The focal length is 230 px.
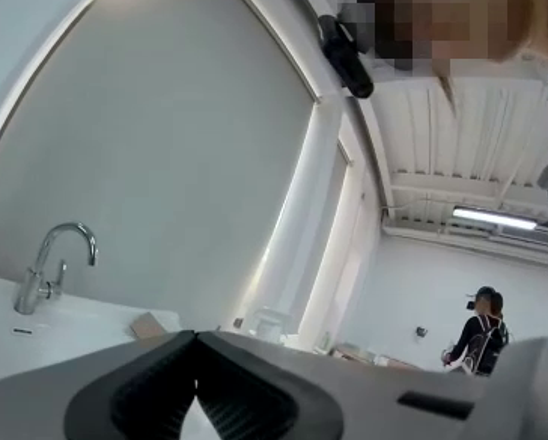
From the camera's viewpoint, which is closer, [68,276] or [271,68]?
[68,276]

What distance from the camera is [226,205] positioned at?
1160 mm

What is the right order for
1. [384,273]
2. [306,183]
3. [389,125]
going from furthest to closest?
[384,273], [389,125], [306,183]

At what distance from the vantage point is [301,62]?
5.186 feet

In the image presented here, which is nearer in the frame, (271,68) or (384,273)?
(271,68)

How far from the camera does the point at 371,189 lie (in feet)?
10.639

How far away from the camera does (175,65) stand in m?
0.787

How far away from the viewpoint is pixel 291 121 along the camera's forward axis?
1599 mm

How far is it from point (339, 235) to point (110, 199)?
2294mm

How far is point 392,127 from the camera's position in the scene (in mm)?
2427

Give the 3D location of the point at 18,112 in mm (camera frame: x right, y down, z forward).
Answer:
(-697, -338, 346)

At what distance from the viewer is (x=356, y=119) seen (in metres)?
2.231

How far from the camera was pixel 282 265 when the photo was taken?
1.563 meters

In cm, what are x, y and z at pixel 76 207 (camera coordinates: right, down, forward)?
(-62.0, -4.7, 54.2)

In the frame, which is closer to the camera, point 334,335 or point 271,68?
point 271,68

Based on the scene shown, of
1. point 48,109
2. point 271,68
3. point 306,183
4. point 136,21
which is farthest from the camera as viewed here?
point 306,183

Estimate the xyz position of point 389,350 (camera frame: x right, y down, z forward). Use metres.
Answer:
(2.076, 2.129, 3.657)

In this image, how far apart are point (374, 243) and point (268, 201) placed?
285.0cm

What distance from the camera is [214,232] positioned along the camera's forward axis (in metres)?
1.114

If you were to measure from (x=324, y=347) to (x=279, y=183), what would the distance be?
95.39 inches

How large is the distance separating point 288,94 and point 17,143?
1.580 m

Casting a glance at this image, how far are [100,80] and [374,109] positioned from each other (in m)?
2.388

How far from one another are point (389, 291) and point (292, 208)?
324.0cm
